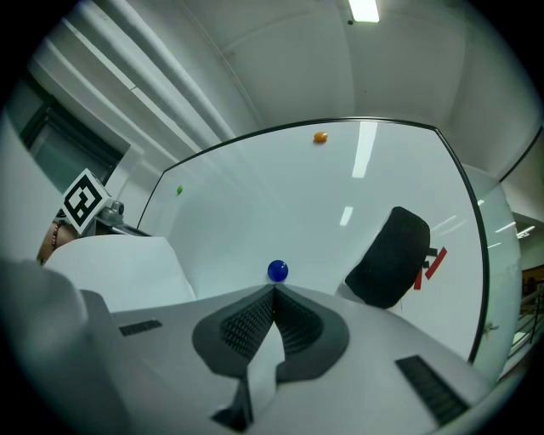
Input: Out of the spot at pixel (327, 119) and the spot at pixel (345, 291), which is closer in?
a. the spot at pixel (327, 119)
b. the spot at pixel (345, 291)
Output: b
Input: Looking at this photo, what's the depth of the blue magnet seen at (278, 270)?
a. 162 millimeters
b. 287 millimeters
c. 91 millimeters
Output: a
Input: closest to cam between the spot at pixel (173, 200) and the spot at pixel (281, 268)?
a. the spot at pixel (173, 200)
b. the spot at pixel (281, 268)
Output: b
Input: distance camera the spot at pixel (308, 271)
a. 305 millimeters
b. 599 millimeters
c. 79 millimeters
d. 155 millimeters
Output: d
